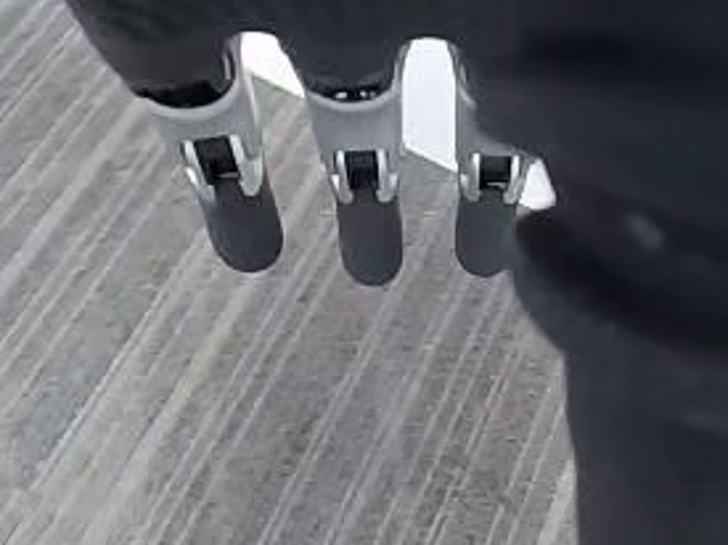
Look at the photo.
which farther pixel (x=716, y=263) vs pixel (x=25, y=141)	pixel (x=25, y=141)
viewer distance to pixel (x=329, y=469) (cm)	61.2
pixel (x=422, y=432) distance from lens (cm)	62.7
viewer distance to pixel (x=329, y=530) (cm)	59.4
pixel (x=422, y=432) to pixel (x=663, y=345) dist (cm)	57.3
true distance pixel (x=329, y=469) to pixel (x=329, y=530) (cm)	4.5
